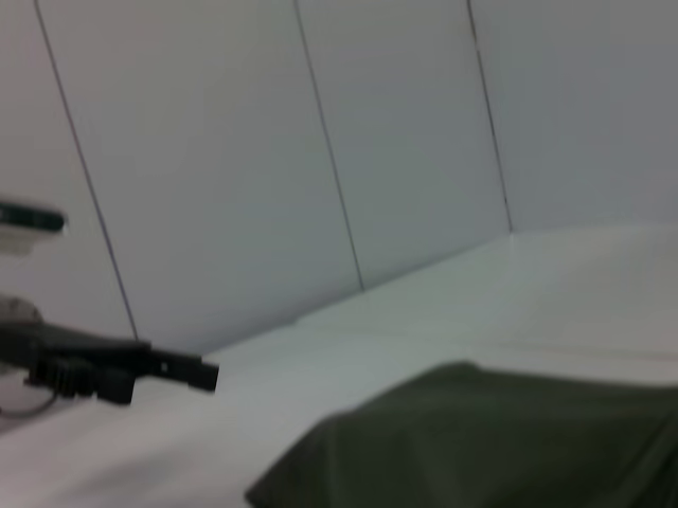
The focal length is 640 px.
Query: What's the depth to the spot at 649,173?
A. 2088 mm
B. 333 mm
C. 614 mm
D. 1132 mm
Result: D
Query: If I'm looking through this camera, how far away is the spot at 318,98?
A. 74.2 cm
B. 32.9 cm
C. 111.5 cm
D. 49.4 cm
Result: C
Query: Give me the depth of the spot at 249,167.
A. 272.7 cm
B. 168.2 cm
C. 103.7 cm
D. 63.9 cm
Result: C
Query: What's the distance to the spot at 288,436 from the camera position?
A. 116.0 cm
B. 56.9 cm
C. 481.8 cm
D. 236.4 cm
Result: B
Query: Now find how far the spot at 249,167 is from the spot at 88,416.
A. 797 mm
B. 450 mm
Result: B
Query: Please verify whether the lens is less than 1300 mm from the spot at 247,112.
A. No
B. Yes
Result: B
